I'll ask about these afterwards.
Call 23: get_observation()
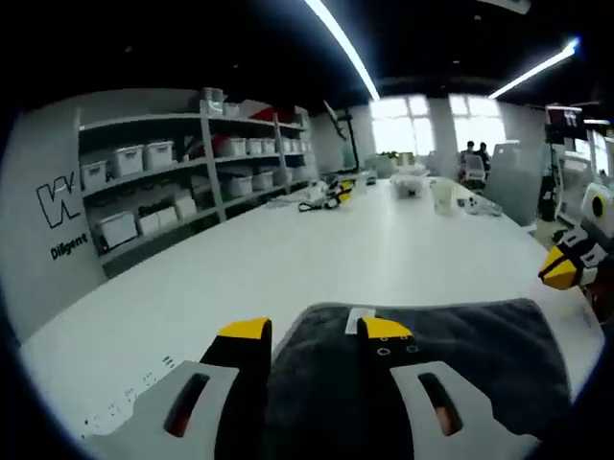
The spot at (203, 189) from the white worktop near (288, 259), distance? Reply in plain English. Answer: Estimated: 270.6cm.
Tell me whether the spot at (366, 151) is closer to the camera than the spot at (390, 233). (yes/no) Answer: No
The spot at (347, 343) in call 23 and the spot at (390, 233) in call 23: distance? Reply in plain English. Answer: Best guess: 33.9cm.
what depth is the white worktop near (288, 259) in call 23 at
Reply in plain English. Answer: It's 43.3cm away.
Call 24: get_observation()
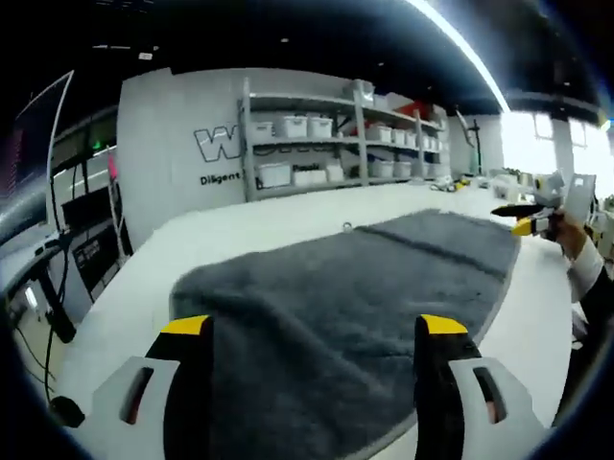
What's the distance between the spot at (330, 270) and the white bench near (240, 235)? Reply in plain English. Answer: Around 28.2cm.
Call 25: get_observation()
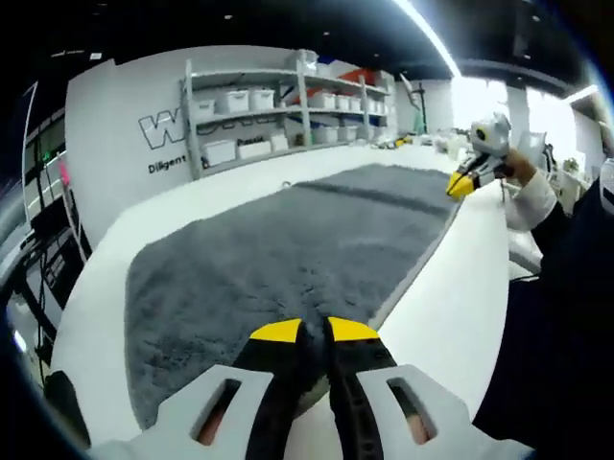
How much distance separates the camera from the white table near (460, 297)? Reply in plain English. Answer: 12.3cm or so.
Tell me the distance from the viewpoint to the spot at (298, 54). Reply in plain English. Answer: The depth is 215.0cm.
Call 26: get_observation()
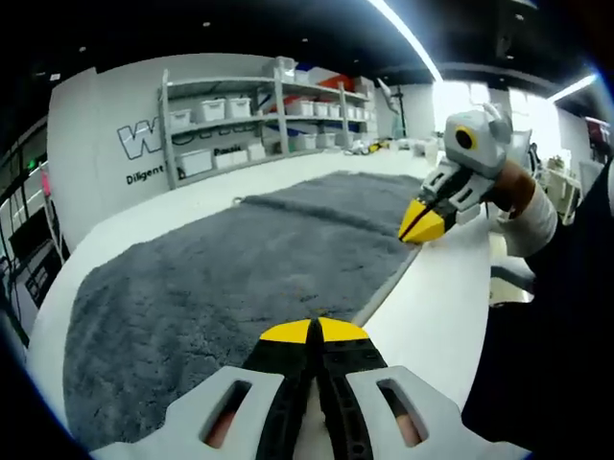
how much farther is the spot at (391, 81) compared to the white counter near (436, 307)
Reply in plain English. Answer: The spot at (391, 81) sits 432.6cm further back.
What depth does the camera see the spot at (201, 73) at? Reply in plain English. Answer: Roughly 193.5cm.
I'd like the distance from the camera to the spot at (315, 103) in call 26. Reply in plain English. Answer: That's 288.8cm.
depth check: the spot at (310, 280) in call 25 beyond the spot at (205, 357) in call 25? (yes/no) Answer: Yes
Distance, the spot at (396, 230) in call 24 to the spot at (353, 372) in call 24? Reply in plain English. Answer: Estimated: 34.3cm.
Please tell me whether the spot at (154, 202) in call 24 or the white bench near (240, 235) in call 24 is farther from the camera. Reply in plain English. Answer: The spot at (154, 202) in call 24 sits farther back.
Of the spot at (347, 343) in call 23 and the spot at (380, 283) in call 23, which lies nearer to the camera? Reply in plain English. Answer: Going with the spot at (347, 343) in call 23.
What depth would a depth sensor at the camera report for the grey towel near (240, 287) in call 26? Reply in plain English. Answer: Estimated at 16.0cm.
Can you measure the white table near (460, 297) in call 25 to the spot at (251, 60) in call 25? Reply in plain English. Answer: 353.3cm or so.
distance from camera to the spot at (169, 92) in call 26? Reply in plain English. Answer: Estimated at 147.3cm.
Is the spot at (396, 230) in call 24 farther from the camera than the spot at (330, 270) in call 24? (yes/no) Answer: Yes
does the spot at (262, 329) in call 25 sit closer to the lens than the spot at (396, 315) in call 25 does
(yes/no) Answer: Yes
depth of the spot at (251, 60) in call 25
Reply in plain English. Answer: Looks like 223.2cm.
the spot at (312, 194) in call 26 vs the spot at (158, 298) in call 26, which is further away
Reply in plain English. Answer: Farther: the spot at (312, 194) in call 26
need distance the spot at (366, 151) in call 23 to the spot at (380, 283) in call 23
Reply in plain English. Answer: I'd say 564.8cm.
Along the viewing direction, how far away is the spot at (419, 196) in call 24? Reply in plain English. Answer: That's 82.8cm.
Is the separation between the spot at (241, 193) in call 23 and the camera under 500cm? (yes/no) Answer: Yes
